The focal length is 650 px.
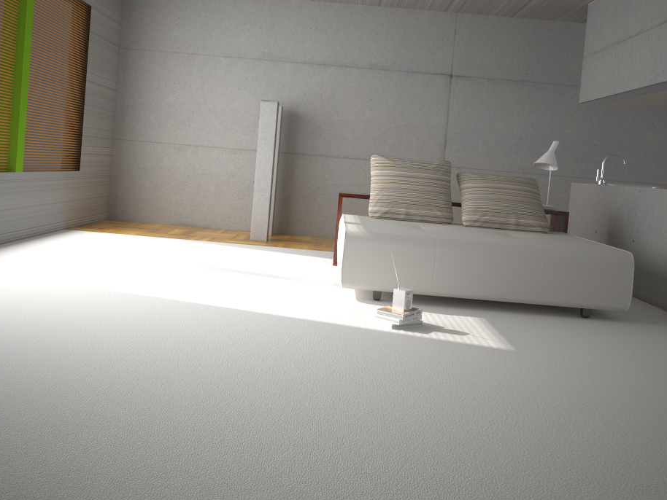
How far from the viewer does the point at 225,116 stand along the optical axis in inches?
335

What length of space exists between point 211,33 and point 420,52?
2797 millimetres

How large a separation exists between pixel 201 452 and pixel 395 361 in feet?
4.63

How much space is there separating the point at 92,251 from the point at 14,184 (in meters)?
1.01

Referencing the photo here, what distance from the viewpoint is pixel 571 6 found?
758 cm

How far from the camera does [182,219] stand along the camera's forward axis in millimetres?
8699

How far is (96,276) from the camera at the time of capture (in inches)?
191

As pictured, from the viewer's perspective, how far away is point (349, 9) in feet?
27.3

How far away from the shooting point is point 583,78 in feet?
24.6

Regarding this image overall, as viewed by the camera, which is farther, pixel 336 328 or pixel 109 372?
pixel 336 328

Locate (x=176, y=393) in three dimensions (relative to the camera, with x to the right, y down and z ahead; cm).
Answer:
(-63, 58, 268)

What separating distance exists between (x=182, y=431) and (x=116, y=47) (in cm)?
715

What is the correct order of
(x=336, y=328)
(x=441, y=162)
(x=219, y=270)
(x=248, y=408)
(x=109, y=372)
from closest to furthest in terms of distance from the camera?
(x=248, y=408)
(x=109, y=372)
(x=336, y=328)
(x=219, y=270)
(x=441, y=162)

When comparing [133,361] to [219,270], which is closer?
[133,361]

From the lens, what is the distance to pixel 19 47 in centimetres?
587

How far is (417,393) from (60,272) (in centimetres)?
315

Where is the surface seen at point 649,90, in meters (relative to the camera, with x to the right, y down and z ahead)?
(3.08, -1.55, 6.17)

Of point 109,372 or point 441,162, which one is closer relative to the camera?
point 109,372

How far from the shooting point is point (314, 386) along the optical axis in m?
2.90

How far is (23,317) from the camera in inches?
142

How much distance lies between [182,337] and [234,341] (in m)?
0.28

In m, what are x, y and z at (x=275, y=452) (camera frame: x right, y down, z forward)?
(-0.19, 0.67, 2.23)

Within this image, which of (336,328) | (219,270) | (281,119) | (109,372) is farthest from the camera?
(281,119)
